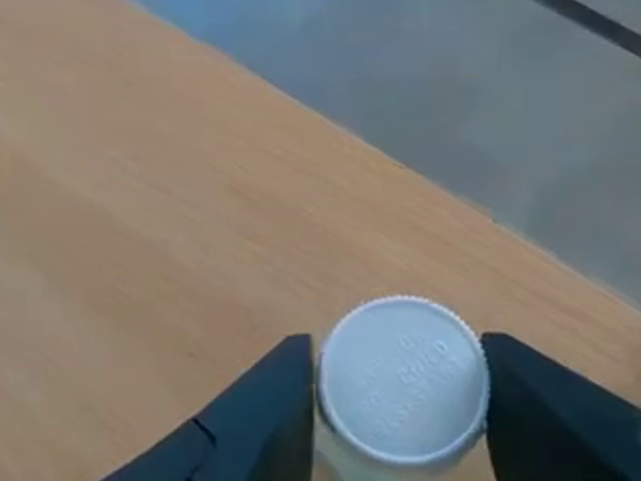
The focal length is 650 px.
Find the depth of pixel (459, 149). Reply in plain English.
By my estimate, pixel (459, 149) is 121.2cm from the camera.
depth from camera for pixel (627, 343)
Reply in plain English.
Pixel (627, 343) has a depth from the camera of 16.5cm.
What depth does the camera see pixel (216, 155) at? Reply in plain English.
The range from the camera to pixel (216, 155) is 17.7cm.
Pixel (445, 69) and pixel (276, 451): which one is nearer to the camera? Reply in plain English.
Weighing pixel (445, 69) against pixel (276, 451) for camera distance, the nearer is pixel (276, 451).
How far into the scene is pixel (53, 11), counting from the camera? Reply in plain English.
The depth at pixel (53, 11) is 19.4cm.
